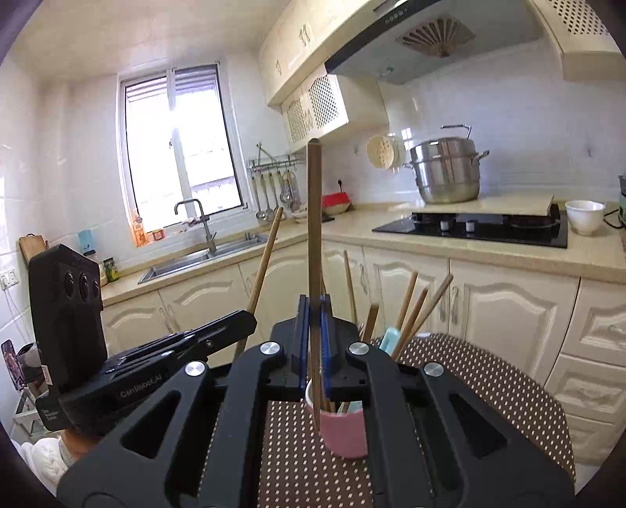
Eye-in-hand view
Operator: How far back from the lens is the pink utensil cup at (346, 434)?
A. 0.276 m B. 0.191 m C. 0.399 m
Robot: B
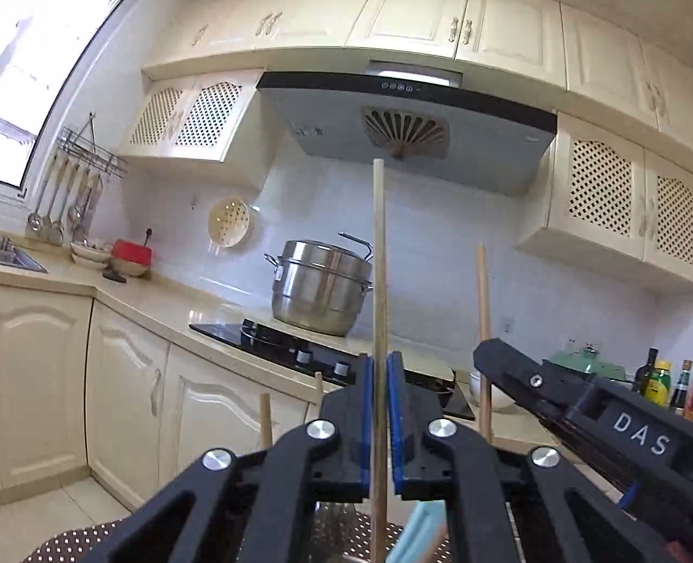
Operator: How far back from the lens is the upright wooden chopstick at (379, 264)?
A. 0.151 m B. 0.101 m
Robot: A
